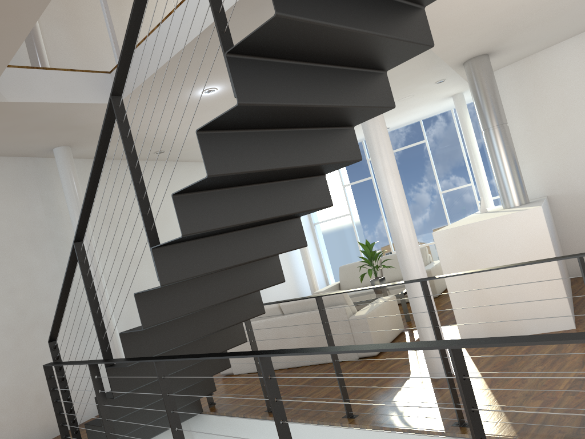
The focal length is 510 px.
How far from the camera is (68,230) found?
15.6 feet

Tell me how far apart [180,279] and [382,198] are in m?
1.51

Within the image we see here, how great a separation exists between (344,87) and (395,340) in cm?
287

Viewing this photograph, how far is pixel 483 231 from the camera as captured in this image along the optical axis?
3.57m

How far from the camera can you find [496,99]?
4.41 meters

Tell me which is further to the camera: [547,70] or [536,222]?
[547,70]

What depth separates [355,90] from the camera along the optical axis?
6.73 feet

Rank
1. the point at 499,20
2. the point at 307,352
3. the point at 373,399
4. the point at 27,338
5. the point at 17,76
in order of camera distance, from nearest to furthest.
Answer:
the point at 307,352, the point at 373,399, the point at 17,76, the point at 499,20, the point at 27,338

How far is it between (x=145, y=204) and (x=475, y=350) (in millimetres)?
2482

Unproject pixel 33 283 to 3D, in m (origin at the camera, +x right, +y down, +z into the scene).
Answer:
(-2.21, 0.44, 4.33)

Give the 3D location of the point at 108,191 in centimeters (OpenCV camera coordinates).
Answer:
(-192, -43, 527)

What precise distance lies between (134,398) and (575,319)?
300 centimetres

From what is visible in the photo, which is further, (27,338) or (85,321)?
(85,321)

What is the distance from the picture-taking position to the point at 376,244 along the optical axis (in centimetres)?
861

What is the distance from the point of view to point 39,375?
4178 millimetres

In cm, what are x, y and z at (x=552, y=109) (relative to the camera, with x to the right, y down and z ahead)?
(249, -118, 485)

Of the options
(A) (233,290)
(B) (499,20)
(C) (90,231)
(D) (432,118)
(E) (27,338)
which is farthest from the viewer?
(D) (432,118)

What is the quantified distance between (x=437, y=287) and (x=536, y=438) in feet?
12.8

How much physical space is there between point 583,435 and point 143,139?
431 centimetres

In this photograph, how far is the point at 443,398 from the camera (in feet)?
9.09

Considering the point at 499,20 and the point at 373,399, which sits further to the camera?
the point at 499,20

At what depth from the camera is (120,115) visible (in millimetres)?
2133

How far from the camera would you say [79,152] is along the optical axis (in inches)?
191
